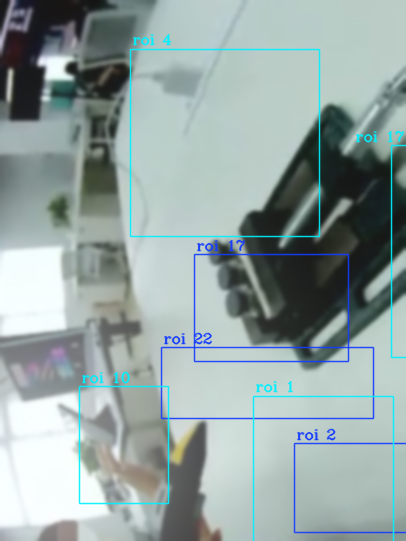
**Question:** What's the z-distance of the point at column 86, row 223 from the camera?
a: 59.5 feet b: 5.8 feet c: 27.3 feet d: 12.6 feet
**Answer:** d

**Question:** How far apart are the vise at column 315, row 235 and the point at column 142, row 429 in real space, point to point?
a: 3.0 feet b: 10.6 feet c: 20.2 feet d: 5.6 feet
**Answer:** b

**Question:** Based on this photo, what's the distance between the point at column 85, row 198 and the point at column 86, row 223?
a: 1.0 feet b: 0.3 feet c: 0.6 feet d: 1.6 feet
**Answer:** a

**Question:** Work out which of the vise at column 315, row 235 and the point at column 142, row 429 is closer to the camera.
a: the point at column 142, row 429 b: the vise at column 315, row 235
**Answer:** b

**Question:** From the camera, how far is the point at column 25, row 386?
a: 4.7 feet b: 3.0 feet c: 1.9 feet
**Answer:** b

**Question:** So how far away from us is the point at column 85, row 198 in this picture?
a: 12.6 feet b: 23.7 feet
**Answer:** a

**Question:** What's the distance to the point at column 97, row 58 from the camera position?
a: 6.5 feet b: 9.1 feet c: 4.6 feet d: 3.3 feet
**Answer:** a

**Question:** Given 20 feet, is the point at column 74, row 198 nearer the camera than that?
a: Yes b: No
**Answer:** a

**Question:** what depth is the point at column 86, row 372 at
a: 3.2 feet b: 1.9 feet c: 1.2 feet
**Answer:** a

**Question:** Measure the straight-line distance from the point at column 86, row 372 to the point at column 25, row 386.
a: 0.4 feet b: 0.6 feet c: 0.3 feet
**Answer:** b

